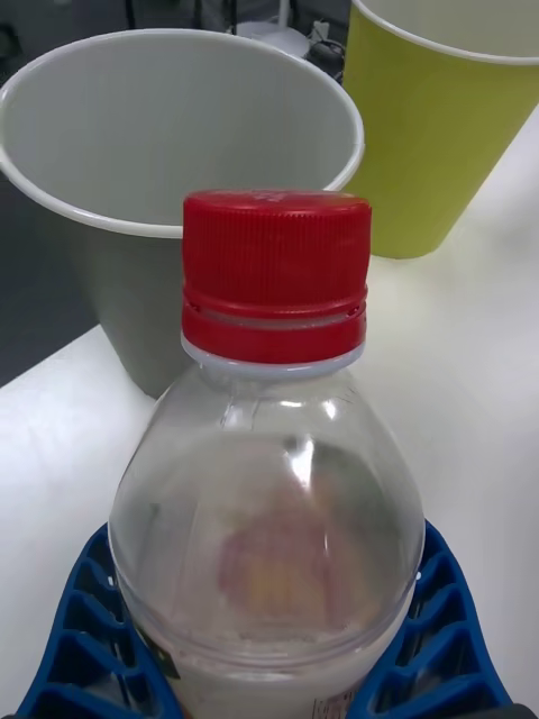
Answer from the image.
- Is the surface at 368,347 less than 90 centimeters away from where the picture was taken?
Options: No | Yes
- Yes
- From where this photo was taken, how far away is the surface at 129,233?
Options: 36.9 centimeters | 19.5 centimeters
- 19.5 centimeters
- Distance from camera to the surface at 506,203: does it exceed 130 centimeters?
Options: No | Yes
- No
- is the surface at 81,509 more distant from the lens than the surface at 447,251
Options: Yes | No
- No
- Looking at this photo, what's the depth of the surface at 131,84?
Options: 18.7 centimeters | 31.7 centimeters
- 31.7 centimeters
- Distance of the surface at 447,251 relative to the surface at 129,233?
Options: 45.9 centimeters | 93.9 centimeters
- 45.9 centimeters
